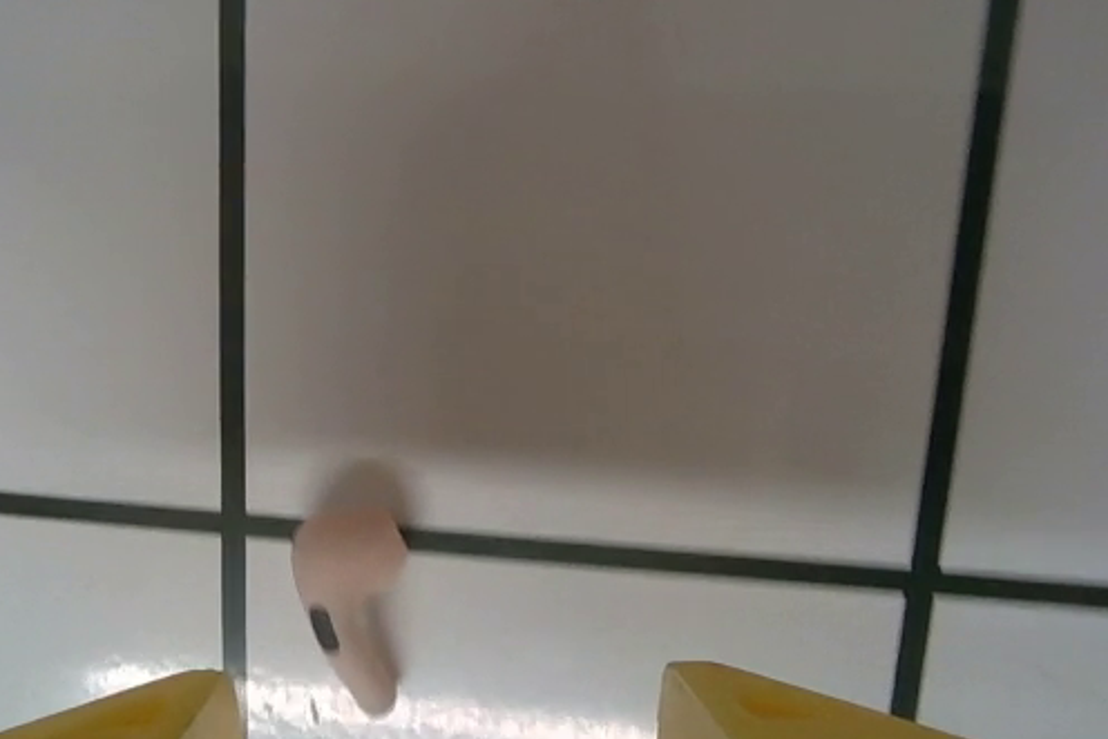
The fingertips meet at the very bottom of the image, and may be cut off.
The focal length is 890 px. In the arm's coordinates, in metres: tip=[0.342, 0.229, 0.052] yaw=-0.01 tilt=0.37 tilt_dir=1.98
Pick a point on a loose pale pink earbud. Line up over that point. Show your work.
Loose pale pink earbud: pixel (349, 586)
Spot straight below the gripper: (486, 586)
Error right in the image ≈ -0.019 m
Error up in the image ≈ 0.003 m
Image right, in the arm's axes = (cos(yaw), sin(yaw)) = (cos(-0.01), sin(-0.01)) = (1.000, -0.010)
Image up, in the arm's axes = (-sin(yaw), cos(yaw)) = (0.010, 1.000)
Move = error right · image right + error up · image up = -0.019 · (1.000, -0.010) + 0.003 · (0.010, 1.000) = (-0.019, 0.003) m
New position = tip + move = (0.342, 0.229) + (-0.019, 0.003) = (0.323, 0.232) m
Distance to move = √((-0.019)² + 0.003²) = 0.019 m
Lined up already (within 0.02 m)? 0.019 < 0.02, so yes
